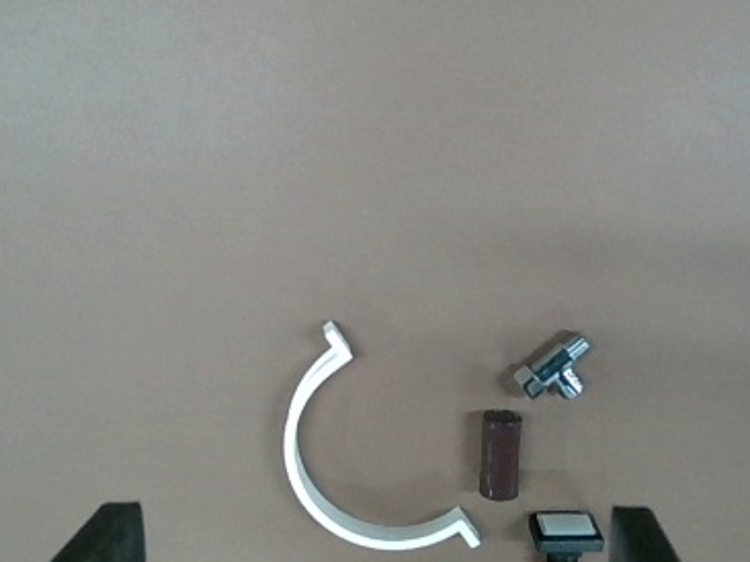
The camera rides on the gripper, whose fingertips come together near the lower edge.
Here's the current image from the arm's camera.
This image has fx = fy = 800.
Seen from the wrist camera, the small metal fitting located at (x=550, y=374) is offset from the fingertips by 10.0 centimeters right.
The gripper's remaining advance to be level with the small metal fitting located at (x=550, y=374) is 41.2 centimeters.
